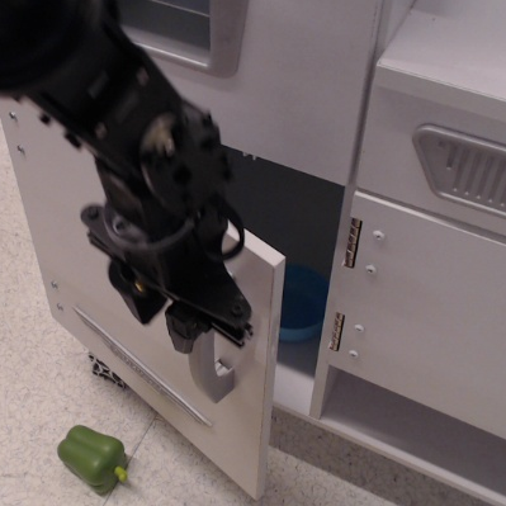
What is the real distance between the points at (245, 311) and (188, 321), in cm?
3.1
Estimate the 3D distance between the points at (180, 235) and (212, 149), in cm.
3.9
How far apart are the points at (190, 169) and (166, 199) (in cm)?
1.5
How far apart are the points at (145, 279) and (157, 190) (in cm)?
9.3
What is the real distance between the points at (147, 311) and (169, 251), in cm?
9.3
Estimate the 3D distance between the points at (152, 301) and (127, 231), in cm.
10.0
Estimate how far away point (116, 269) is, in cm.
38.3
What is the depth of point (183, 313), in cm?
36.6
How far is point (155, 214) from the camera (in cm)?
30.5
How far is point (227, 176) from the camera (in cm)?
31.7
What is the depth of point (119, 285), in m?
0.391
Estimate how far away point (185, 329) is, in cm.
36.8
